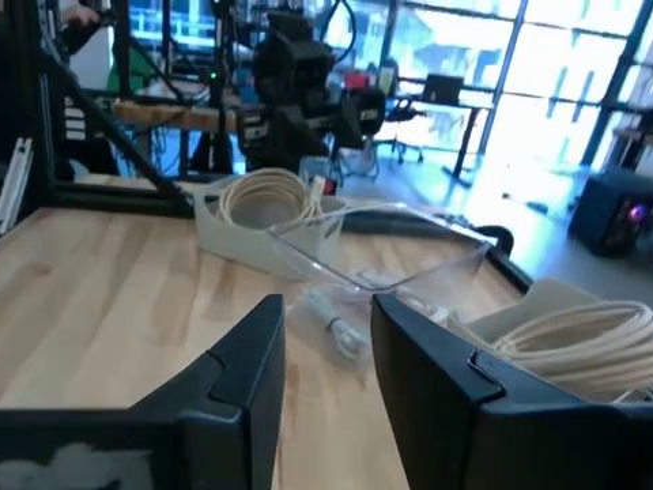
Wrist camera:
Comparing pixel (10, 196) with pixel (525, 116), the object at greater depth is pixel (525, 116).
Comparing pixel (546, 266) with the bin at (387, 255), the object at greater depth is pixel (546, 266).
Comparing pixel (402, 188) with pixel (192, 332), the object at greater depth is pixel (402, 188).
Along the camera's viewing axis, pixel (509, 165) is 4.70 m out.
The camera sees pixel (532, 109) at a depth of 4.49 m.
